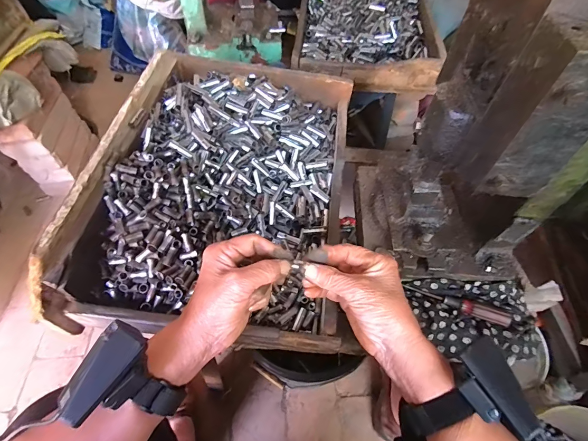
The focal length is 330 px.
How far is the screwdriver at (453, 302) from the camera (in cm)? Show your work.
Edge pixels: (403, 285), (512, 322)
Physical size parallel to the image plane ≈ 16.6 cm
Apparent size = √((512 - 403)² + (322 - 285)²) = 115 px
Distance = focal length · physical size / apparent size = 330 · 16.6 / 115 = 47.6 cm
